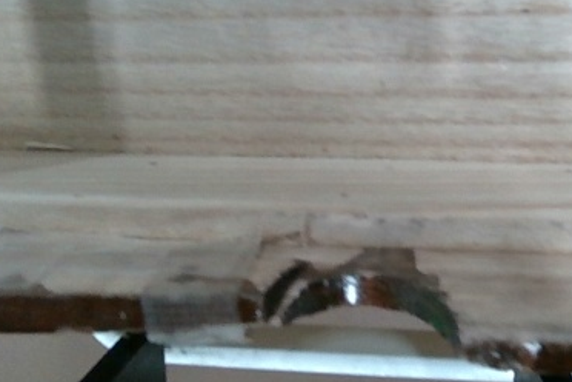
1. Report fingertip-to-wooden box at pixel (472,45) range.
It measures 9.5cm.
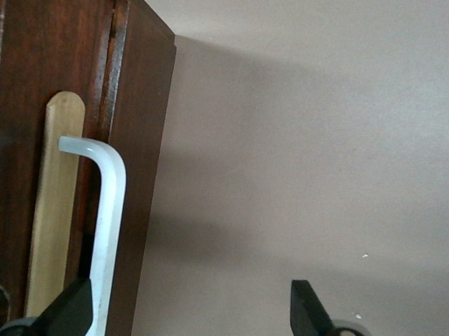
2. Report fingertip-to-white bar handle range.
It measures 7.6cm.
